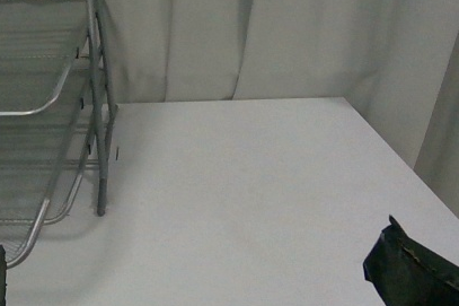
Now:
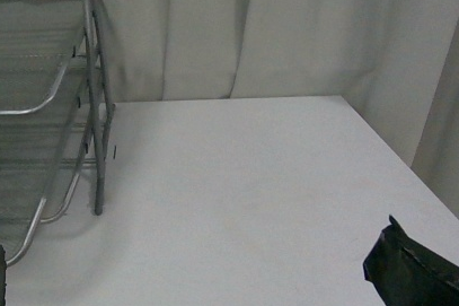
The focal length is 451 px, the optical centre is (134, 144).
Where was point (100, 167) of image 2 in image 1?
[103, 168]
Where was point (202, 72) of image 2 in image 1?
[204, 74]
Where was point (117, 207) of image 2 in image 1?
[120, 208]
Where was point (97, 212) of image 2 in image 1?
[100, 213]
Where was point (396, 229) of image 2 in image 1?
on the gripper
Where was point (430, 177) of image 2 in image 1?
[432, 180]
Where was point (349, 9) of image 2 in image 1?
[352, 11]
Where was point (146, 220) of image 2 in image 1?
[148, 222]
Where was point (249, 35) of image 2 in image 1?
[252, 37]
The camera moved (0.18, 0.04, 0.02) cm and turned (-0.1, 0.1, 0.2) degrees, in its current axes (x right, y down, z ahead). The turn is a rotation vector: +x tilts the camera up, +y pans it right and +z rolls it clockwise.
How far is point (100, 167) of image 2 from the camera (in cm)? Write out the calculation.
Match in image 1: (103, 168)
Lens distortion: small
With the camera's turn undone = (103, 168) rotated by (0.1, -0.1, -0.2) degrees = (102, 167)
Parallax in x = 102 - 100 = 2 px, too small to triangulate
Depth ~ 56.0 cm
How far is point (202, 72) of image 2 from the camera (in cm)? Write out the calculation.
Match in image 1: (204, 74)
Lens distortion: small
With the camera's turn undone = (204, 74) rotated by (0.1, -0.1, -0.2) degrees = (203, 73)
Parallax in x = 203 - 202 = 1 px, too small to triangulate
Depth ~ 73.8 cm
